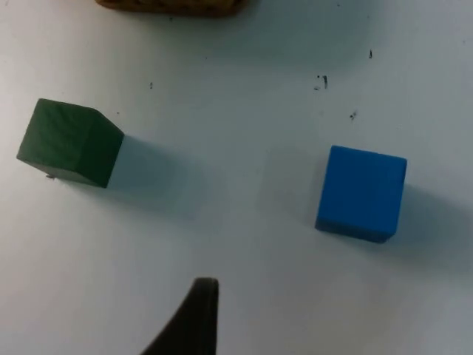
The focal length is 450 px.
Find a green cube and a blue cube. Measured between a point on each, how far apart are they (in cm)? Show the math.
Green cube: at (69, 143), depth ≈ 32.8 cm
Blue cube: at (361, 192), depth ≈ 28.7 cm
Difference across the image ≈ 20.4 cm
Depth difference = 32.8 − 28.7 = 4.1 cm
Total distance = √(difference across the image² + depth difference²) = √(20.4² + 4.1²) = 20.8 cm
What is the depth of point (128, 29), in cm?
40.7
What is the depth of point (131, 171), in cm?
37.1
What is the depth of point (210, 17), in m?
0.40
